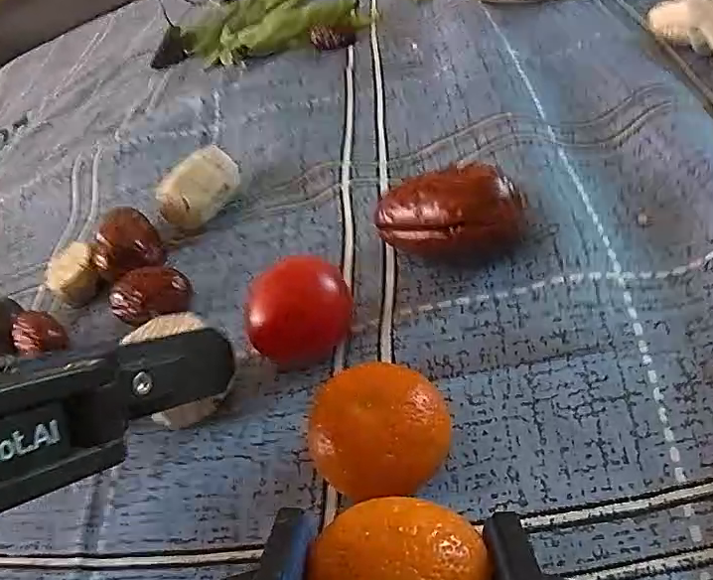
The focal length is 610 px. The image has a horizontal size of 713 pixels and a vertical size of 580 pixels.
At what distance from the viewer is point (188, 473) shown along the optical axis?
0.163m

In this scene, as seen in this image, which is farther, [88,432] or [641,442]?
[641,442]

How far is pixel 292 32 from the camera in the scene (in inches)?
14.46

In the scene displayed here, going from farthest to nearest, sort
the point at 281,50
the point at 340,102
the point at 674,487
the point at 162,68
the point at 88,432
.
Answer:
1. the point at 162,68
2. the point at 281,50
3. the point at 340,102
4. the point at 674,487
5. the point at 88,432

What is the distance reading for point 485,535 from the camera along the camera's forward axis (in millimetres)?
104

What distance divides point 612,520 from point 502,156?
5.65 inches

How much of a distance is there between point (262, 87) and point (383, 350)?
213 millimetres

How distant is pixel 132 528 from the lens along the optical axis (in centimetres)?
15.5

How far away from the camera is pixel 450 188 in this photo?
0.181 metres

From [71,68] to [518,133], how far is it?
0.531 meters

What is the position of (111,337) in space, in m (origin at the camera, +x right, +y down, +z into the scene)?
(-0.093, 0.016, 0.220)

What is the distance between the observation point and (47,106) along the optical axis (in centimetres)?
49.6

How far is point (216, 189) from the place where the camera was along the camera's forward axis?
0.248 metres

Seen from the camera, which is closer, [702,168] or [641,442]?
[641,442]

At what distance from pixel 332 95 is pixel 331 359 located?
0.171 metres

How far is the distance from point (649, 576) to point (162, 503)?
128 millimetres

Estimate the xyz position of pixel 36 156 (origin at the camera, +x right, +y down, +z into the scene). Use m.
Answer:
(-0.238, -0.105, 0.405)

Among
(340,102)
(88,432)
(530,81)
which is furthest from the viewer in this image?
(340,102)

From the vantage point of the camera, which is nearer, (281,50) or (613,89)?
(613,89)

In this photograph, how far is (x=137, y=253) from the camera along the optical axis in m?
0.232

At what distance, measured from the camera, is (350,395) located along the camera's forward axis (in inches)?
5.37

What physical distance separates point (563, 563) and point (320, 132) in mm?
215

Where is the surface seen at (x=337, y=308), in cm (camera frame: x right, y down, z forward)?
(-0.5, 0.5, 17.1)
